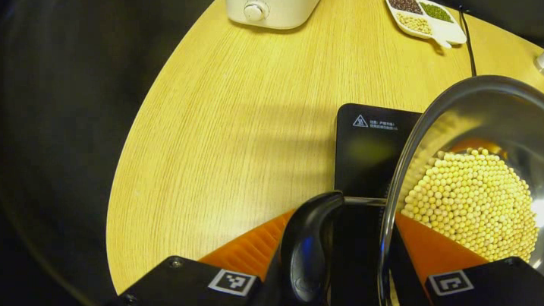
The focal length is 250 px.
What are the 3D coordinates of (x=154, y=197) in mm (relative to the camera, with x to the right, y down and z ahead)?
(-128, 57, 236)

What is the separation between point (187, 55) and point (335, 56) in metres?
0.212

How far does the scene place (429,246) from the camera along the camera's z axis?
89mm

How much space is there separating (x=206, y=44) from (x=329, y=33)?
18.6cm

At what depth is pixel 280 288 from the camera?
0.287 feet

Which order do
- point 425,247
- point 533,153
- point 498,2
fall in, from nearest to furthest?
1. point 425,247
2. point 533,153
3. point 498,2

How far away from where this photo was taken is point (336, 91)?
0.274 m

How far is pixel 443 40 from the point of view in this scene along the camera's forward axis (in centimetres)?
29.3

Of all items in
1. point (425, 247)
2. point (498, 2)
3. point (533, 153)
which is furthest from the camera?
point (498, 2)

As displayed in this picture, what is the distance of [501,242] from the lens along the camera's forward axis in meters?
0.131

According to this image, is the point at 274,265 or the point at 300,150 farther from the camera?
the point at 300,150

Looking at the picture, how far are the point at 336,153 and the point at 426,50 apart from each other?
291 millimetres

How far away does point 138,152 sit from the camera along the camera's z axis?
25.6 cm

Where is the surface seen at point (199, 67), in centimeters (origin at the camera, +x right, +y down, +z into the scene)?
(-10.2, -12.1, 29.7)

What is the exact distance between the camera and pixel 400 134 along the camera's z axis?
19.7 cm

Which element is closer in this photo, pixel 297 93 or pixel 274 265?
pixel 274 265

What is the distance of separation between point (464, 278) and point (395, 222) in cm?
6.5

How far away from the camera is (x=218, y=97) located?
10.91 inches

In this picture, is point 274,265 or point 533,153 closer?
point 274,265

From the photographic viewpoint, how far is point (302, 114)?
26.4 cm

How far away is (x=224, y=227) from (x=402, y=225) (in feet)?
0.528

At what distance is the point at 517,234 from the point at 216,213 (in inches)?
11.50

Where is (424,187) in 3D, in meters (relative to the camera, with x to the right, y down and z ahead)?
(0.117, 0.035, 0.164)
